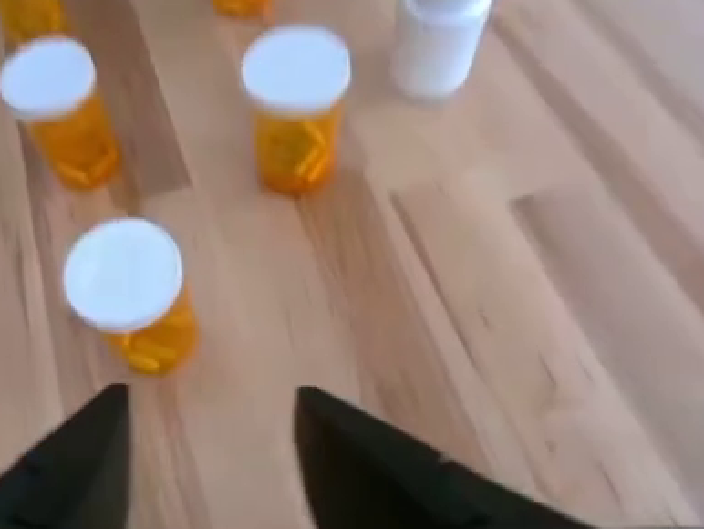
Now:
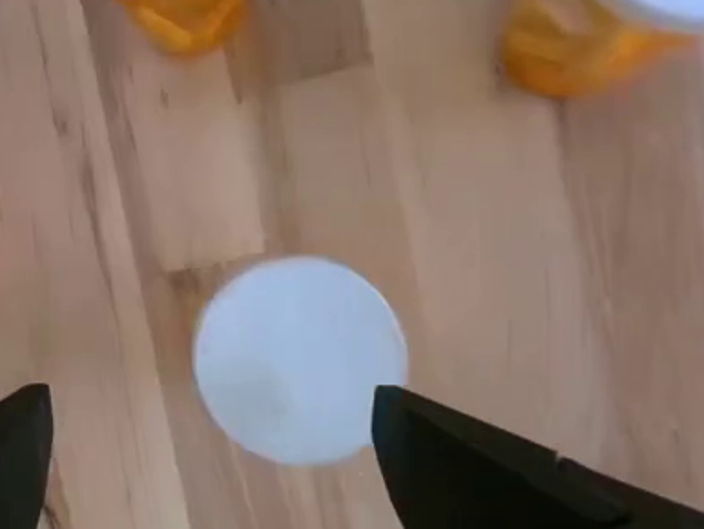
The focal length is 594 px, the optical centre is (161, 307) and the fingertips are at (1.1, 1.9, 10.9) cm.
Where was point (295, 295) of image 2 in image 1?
[122, 241]
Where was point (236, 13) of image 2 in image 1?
[112, 165]
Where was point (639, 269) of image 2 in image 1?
[356, 276]
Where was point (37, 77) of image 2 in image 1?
out of view
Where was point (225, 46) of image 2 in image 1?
[107, 183]
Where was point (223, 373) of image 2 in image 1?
[85, 289]
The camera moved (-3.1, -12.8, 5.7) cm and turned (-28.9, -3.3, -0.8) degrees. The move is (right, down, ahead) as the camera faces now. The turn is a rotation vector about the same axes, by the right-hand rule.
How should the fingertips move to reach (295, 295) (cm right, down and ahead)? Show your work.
Match in image 1: (122, 241)
Lens distortion: small
Corrected for the turn = (122, 241) rotated by (28.9, 3.3, 0.8) degrees = (156, -113)
Shift in y = -113 - 295 = -408 px
Pixels from centre = -113 - 307 = -420 px
Depth = (focal length * move down - pixels from centre * move ahead) / shift = (594 * (-12.8) - (-420) * 5.7) / (-408) = (-7603.2 - (-2394)) / (-408) = -5209.2 / (-408) = 12.8 cm
Right of the camera = (x - centre x) * depth / focal length = (295 - 161) * 12.8 / 594 = 2.9 cm
Down from the camera = (y - centre y) * depth / focal length = (295 - 307) * 12.8 / 594 = -0.3 cm
From the fingertips = (right, down, depth) - fingertips = (2.9, -0.3, 12.8) - (1.1, 1.9, 10.9) = (1.8, -2.2, 1.9) cm
Between the fingers? no
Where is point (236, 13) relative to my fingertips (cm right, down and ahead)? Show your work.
Match in image 1: (112, 165)
Lens distortion: small
Corrected for the turn = (112, 165) rotated by (28.9, 3.3, 0.8) degrees = (142, -234)
Shift in y = -234 - 13 = -247 px
Pixels from centre = -234 - 307 = -541 px
Depth = (focal length * move down - pixels from centre * move ahead) / shift = (594 * (-12.8) - (-541) * 5.7) / (-247) = (-7603.2 - (-3083.7)) / (-247) = -4519.5 / (-247) = 18.3 cm
Right of the camera = (x - centre x) * depth / focal length = (236 - 161) * 18.3 / 594 = 2.3 cm
Down from the camera = (y - centre y) * depth / focal length = (13 - 307) * 18.3 / 594 = -9.1 cm
From the fingertips = (right, down, depth) - fingertips = (2.3, -9.1, 18.3) - (1.1, 1.9, 10.9) = (1.2, -11.0, 7.4) cm
Between the fingers? no
